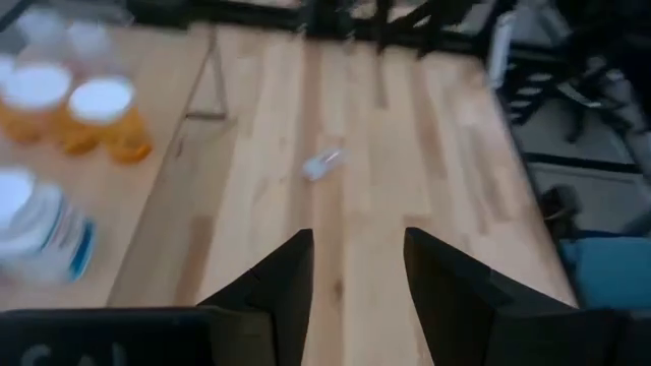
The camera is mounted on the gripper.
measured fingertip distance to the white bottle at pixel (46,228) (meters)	0.211
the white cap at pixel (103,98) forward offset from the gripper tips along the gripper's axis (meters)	0.178
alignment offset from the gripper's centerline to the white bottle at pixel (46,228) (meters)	0.188 to the left / 0.039 down
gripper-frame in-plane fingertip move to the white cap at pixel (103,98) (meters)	0.195 to the left / 0.032 up
